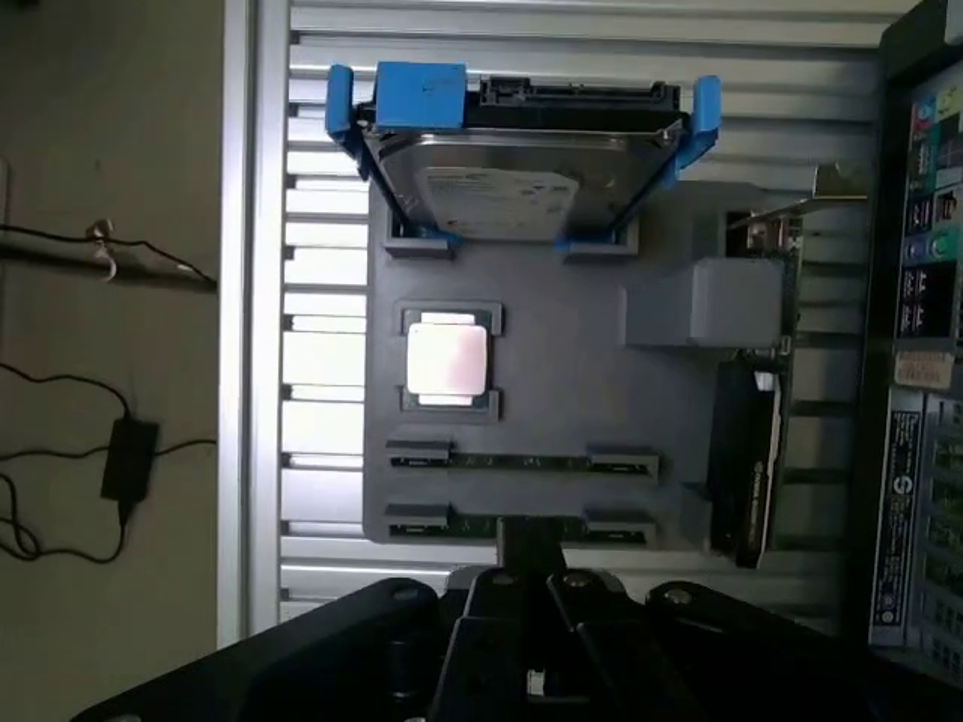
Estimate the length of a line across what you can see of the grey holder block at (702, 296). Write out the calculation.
Actual size ≈ 2.8 cm
Edge pixels: (701, 346), (703, 259)
Size in pixels = sqrt((703 - 701)^2 + (346 - 259)^2) = 87 px
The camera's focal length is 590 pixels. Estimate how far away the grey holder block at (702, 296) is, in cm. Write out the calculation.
Depth = focal length * actual size / size in pixels = 590 * 2.8 / 87 = 19.0 cm
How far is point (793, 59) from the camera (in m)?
0.327
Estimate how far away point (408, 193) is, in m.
0.234
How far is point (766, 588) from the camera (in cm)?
34.1
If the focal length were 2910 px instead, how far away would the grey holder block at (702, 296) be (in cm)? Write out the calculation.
Depth = focal length * actual size / size in pixels = 2910 * 2.8 / 87 = 93.7 cm
